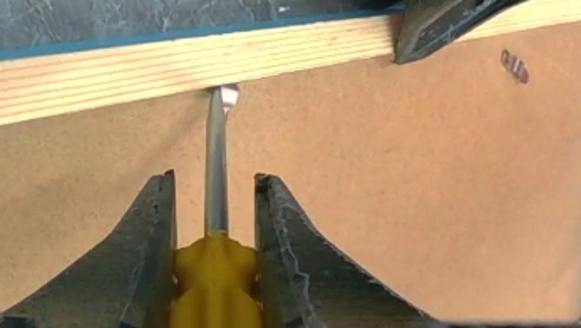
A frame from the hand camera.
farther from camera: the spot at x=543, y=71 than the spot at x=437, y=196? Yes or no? Yes.
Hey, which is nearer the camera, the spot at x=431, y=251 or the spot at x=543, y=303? The spot at x=431, y=251.
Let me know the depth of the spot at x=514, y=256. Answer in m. 0.390 m.
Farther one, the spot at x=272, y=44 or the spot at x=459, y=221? The spot at x=459, y=221.
